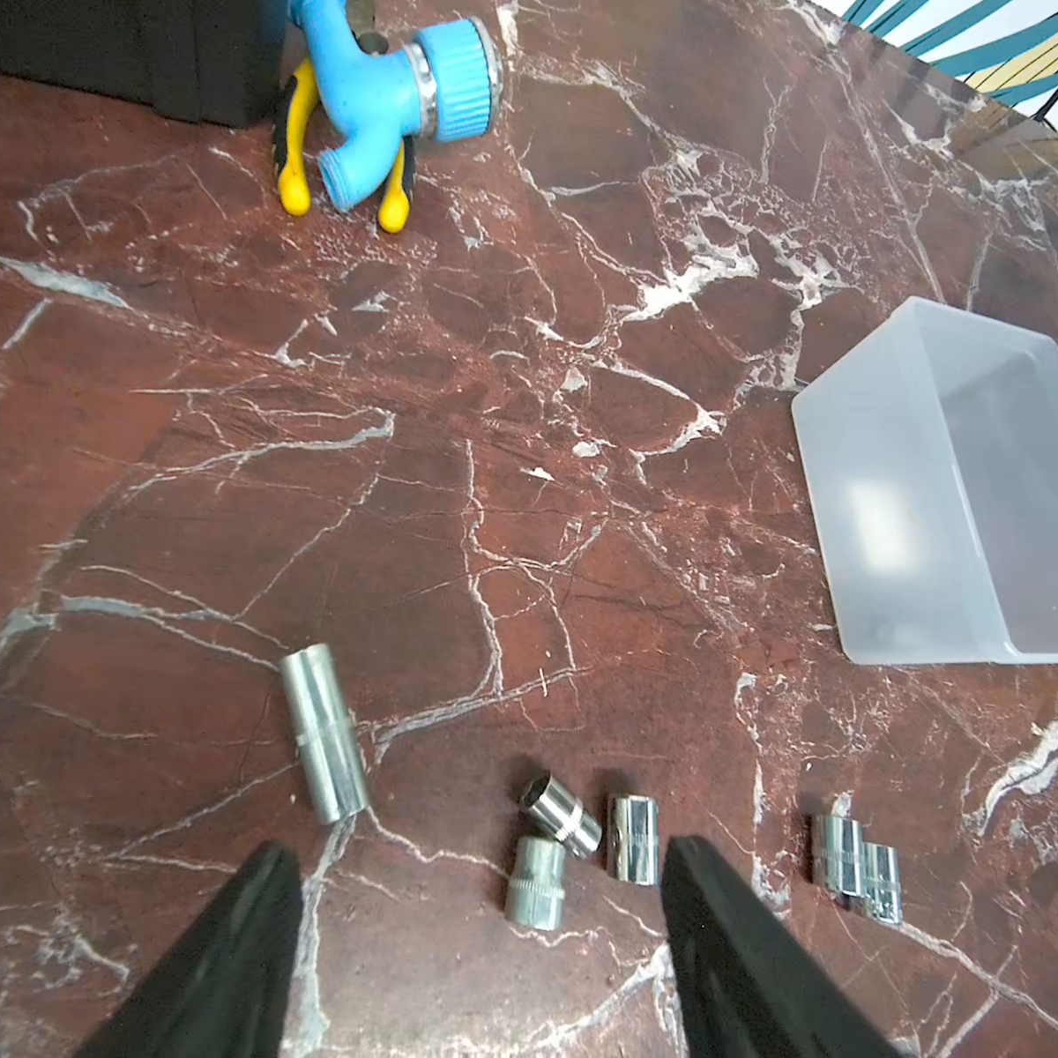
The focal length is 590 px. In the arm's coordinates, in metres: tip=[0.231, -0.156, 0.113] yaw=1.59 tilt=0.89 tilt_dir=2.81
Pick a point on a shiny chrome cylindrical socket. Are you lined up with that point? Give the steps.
Shiny chrome cylindrical socket: pixel (326, 743)
Where the gripper would land if lowered straight down: (360, 813)
Gap right in the image ≈ -0.012 m
Gap up in the image ≈ 0.018 m
Image right, in the arm's axes = (cos(yaw), sin(yaw)) = (cos(1.59), sin(1.59)) = (-0.019, 1.000)
Image up, in the arm's axes = (-sin(yaw), cos(yaw)) = (-1.000, -0.019)
Move = gap right × image right + gap up × image up = -0.012 × (-0.019, 1.000) + 0.018 × (-1.000, -0.019) = (-0.018, -0.012) m
New position = tip + move = (0.231, -0.156) + (-0.018, -0.012) = (0.213, -0.168) m
Distance to move = √((-0.018)² + (-0.012)²) = 0.022 m
Lined up (within 0.02 m)? 0.022 ≥ 0.02, so no
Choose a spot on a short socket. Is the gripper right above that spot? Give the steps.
Short socket: pixel (538, 875)
Where the gripper would land if lowered straight down: (360, 813)
Gap right in the image ≈ 0.057 m
Gap up in the image ≈ -0.018 m
Image right, in the arm's axes = (cos(yaw), sin(yaw)) = (cos(1.59), sin(1.59)) = (-0.019, 1.000)
Image up, in the arm's axes = (-sin(yaw), cos(yaw)) = (-1.000, -0.019)
Move = gap right × image right + gap up × image up = 0.057 × (-0.019, 1.000) + (-0.018) × (-1.000, -0.019) = (0.017, 0.057) m
New position = tip + move = (0.231, -0.156) + (0.017, 0.057) = (0.248, -0.099) m
Distance to move = √(0.017² + 0.057²) = 0.059 m
Lined up (within 0.02 m)? 0.059 ≥ 0.02, so no
